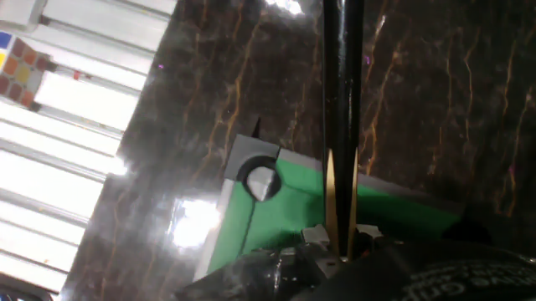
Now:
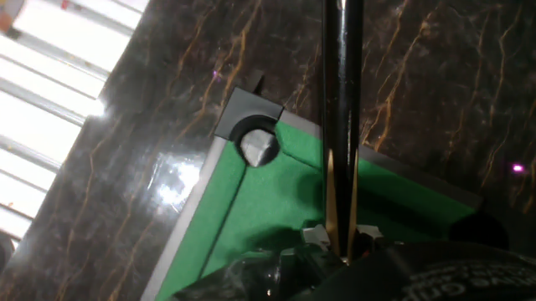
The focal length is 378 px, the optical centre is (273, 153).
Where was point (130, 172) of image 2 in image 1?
[150, 219]
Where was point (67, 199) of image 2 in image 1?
[97, 250]
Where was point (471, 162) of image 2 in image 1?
[454, 172]
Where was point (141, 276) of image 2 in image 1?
out of view
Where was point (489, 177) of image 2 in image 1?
[473, 184]
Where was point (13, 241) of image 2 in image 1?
[52, 294]
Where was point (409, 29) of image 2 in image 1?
[382, 60]
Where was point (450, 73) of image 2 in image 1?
[425, 95]
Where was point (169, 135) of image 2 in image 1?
[182, 181]
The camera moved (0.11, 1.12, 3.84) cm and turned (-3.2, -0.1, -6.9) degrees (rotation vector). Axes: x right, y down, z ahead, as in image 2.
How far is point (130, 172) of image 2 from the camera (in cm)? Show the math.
Match in image 1: (150, 219)
Lens distortion: small
Corrected for the turn = (150, 219) rotated by (3.2, 0.1, 6.9) degrees = (146, 182)
Disparity in x = 146 - 130 = 16 px
Pixels from centre = 146 - 273 = -127 px
Depth = (focal length * move right - pixels from centre * move ahead) / disparity = (378 * 0.11 - (-127) * 3.84) / 16 = (41.58 - (-487.68)) / 16 = 529.26 / 16 = 33.1 cm
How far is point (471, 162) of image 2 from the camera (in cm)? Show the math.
Match in image 1: (454, 172)
Lens distortion: small
Corrected for the turn = (454, 172) rotated by (3.2, 0.1, 6.9) degrees = (452, 173)
Disparity in x = 452 - 471 = -19 px
Pixels from centre = 452 - 273 = 179 px
Depth = (focal length * move right - pixels from centre * move ahead) / disparity = (378 * 0.11 - 179 * 3.84) / (-19) = (41.58 - 687.36) / (-19) = -645.78 / (-19) = 34.0 cm
